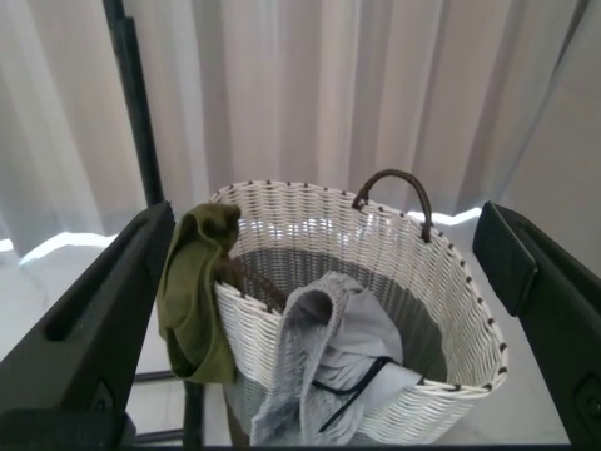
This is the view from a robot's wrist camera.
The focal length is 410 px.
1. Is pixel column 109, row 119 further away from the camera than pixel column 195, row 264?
Yes
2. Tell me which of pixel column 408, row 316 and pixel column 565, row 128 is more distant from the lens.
Pixel column 565, row 128
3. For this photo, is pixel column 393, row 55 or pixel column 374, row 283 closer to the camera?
Pixel column 374, row 283
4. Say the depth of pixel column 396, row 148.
128.4 centimetres
